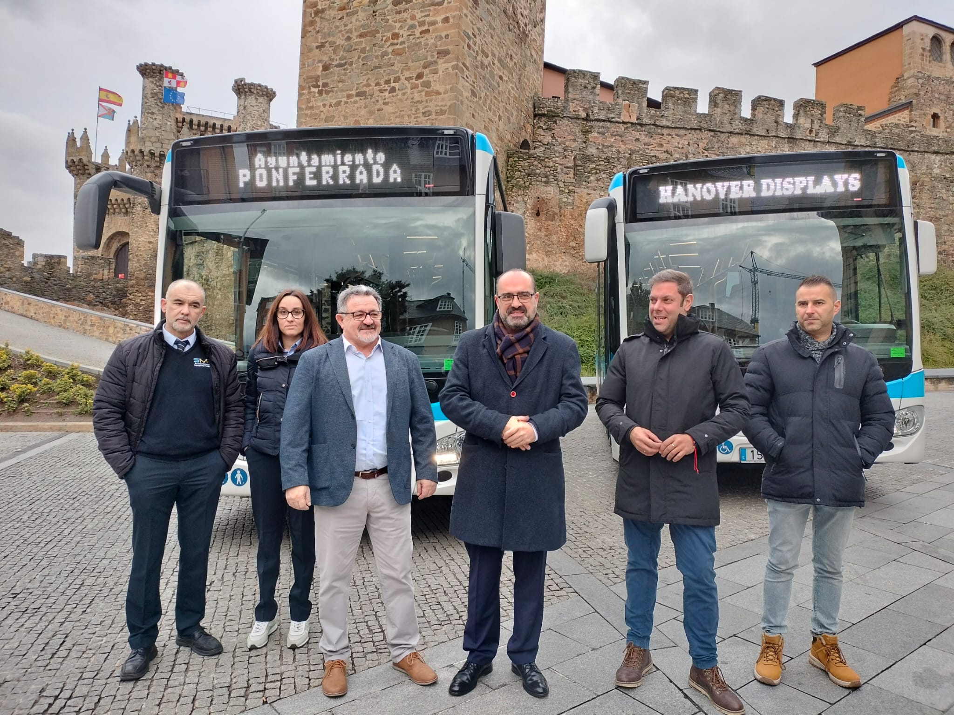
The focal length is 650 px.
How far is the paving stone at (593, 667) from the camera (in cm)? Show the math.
Edges: (557, 670), (622, 645)
Physical span ≈ 30.7 cm
Span in the image = √((622 - 557)² + (670 - 645)²) = 70 px
Distance from the camera = focal length · physical span / span in the image = 650 · 30.7 / 70 = 285.1 cm
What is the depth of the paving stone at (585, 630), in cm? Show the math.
Edges: (550, 629), (621, 638)
Physical span ≈ 35.5 cm
Span in the image = √((621 - 550)² + (638 - 629)²) = 72 px
Distance from the camera = focal length · physical span / span in the image = 650 · 35.5 / 72 = 320.5 cm
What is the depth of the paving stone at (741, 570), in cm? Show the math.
Edges: (717, 579), (766, 565)
Physical span ≈ 31.9 cm
Span in the image = √((766 - 717)² + (579 - 565)²) = 51 px
Distance from the camera = focal length · physical span / span in the image = 650 · 31.9 / 51 = 406.6 cm
